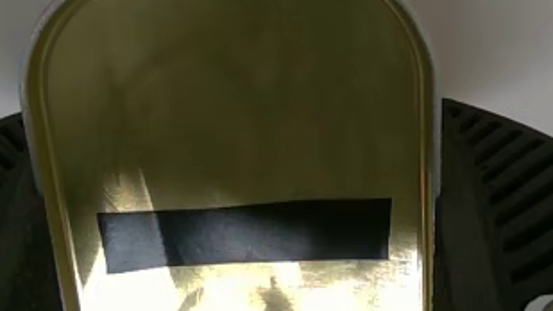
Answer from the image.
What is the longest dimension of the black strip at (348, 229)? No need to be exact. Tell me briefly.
It comes to about 4 centimetres.
